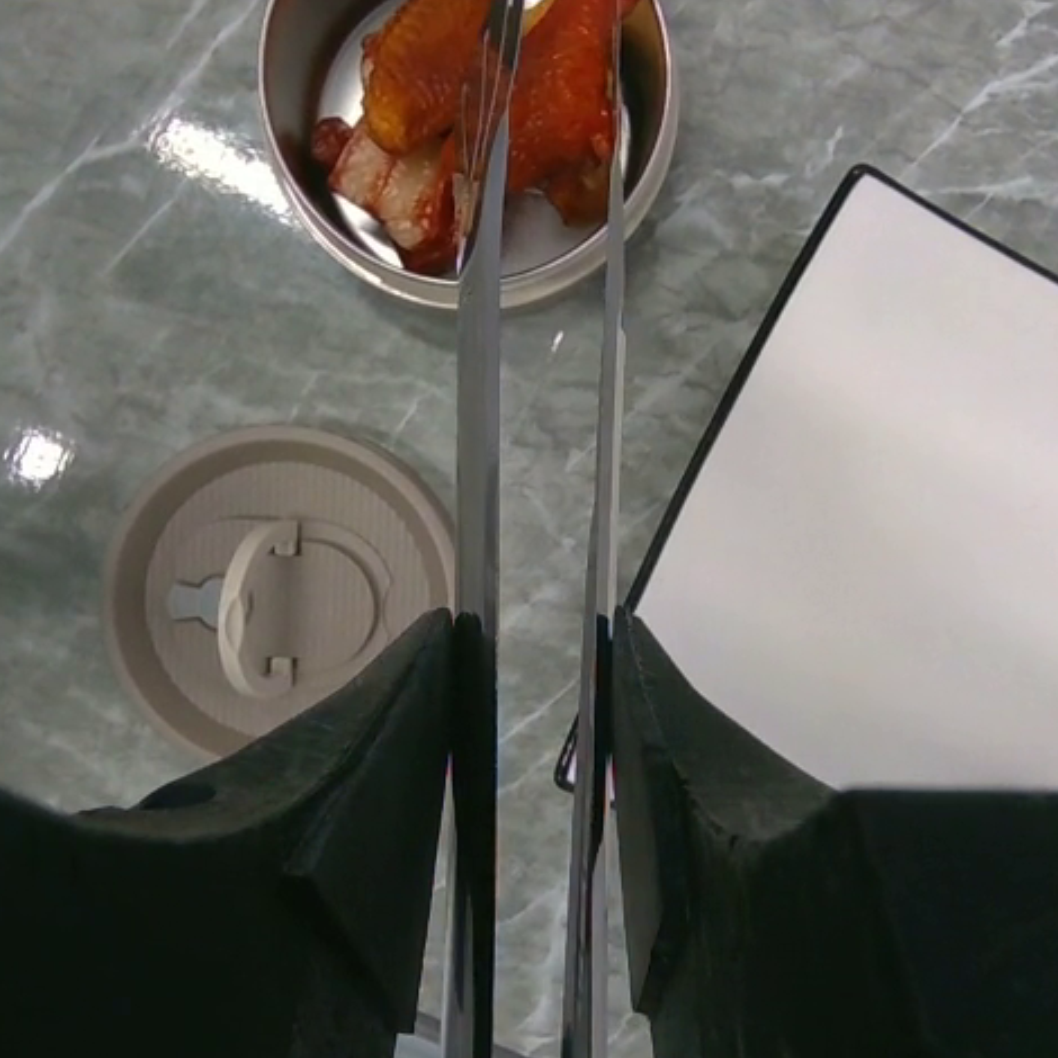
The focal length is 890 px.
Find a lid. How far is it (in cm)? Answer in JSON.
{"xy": [278, 584], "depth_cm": 27.8}
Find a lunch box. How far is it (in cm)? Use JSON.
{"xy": [309, 203], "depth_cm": 23.5}
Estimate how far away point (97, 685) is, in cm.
29.6
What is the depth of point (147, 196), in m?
0.283
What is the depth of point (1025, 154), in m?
0.293
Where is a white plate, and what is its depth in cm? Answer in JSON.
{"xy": [951, 507], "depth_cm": 28.8}
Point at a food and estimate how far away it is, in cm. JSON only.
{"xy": [422, 82], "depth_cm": 23.4}
